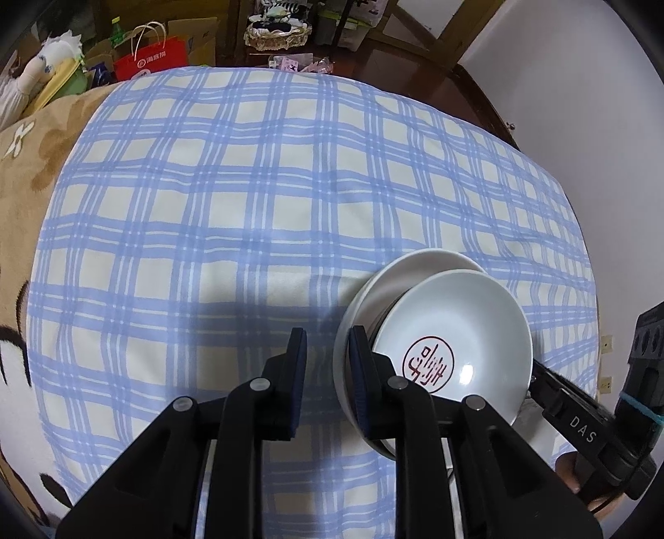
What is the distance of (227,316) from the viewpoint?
0.499 ft

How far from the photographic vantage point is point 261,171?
0.19 meters

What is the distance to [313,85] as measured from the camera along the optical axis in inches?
8.71

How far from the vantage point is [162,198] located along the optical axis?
6.43 inches

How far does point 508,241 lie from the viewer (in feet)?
0.81

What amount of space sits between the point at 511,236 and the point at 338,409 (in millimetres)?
274

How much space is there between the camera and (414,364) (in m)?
0.15

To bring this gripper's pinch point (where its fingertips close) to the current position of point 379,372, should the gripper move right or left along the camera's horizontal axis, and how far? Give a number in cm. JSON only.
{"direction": "right", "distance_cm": 1.8}

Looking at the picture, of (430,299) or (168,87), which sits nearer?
(430,299)

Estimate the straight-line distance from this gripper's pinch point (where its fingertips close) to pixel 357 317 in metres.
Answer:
0.02

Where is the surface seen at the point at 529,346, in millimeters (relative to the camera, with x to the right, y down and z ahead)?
(136, 51, 128)

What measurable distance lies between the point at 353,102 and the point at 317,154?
89mm

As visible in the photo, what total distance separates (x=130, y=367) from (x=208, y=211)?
126 mm

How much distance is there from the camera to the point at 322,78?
235mm

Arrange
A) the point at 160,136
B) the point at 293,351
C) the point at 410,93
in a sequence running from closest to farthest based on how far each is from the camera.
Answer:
the point at 293,351 → the point at 160,136 → the point at 410,93

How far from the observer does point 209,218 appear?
0.17 meters

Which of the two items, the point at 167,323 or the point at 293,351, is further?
the point at 167,323

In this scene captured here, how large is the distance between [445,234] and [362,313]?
0.13m

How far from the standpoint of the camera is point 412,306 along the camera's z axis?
142 mm

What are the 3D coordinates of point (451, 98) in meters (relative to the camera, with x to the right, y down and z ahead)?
(0.797, -1.118, 1.234)

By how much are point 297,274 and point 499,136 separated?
5.704 ft

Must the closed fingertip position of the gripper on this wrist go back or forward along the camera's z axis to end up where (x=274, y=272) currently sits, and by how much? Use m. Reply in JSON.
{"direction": "forward", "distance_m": 0.037}

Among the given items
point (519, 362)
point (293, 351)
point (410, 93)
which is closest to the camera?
point (293, 351)

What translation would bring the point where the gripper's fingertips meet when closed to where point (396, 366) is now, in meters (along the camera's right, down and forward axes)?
(0.043, 0.026, 0.018)

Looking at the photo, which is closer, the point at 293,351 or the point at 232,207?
the point at 293,351

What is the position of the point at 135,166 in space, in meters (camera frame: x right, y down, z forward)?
(-0.165, -0.088, 0.158)

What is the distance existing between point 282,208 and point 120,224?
0.13 metres
